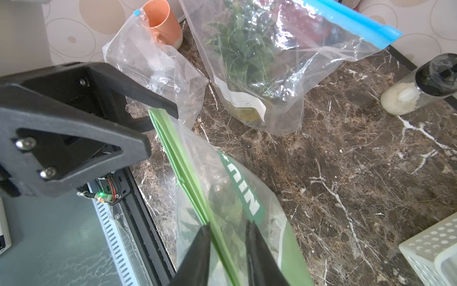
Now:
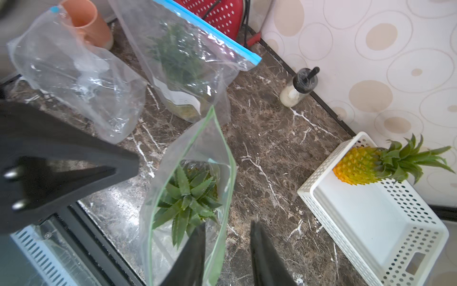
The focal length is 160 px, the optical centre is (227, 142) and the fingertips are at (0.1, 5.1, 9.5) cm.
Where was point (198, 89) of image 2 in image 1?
[266, 89]
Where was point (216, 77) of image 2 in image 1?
[297, 73]
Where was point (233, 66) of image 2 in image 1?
[330, 53]
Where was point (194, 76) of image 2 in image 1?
[262, 73]
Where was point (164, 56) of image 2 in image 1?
[226, 48]
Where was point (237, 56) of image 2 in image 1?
[345, 35]
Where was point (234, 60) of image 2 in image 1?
[336, 43]
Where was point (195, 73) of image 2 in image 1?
[264, 69]
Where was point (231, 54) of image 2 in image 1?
[334, 32]
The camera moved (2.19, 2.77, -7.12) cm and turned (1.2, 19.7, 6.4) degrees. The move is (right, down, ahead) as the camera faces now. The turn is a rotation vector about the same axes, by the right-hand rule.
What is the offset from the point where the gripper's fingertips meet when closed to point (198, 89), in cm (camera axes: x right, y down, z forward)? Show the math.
In image 1: (266, 89)
Lens distortion: small
Corrected for the turn = (266, 89) rotated by (-1.2, -19.7, -6.4) degrees = (204, 93)
Disparity in x = 204 - 198 = 6 px, too small to triangulate
Depth by eye: about 26.8 cm
Right of the camera: about -4.8 cm
Down from the camera: about -8.3 cm
From the fingertips = (right, down, depth) - fingertips = (-4.8, -8.3, 26.8) - (0.1, 5.1, 9.5) = (-4.9, -13.4, 17.3) cm
Between the fingers? no
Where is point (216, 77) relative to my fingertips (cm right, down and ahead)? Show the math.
In image 1: (297, 73)
Lens distortion: small
Corrected for the turn = (297, 73) rotated by (-1.2, -19.7, -6.4) degrees = (231, 78)
Disparity in x = 231 - 216 = 15 px
Pixels from centre = 231 - 227 = 4 px
Depth = (focal length * move right - pixels from centre * move ahead) / disparity = (160 * 2.19 - 4 * (-7.12)) / 15 = (350.4 - (-28.48)) / 15 = 378.88 / 15 = 25.3 cm
Right of the camera: about -1.7 cm
Down from the camera: about -9.4 cm
From the fingertips = (right, down, depth) - fingertips = (-1.7, -9.4, 25.3) - (0.1, 5.1, 9.5) = (-1.8, -14.5, 15.8) cm
Between the fingers? no
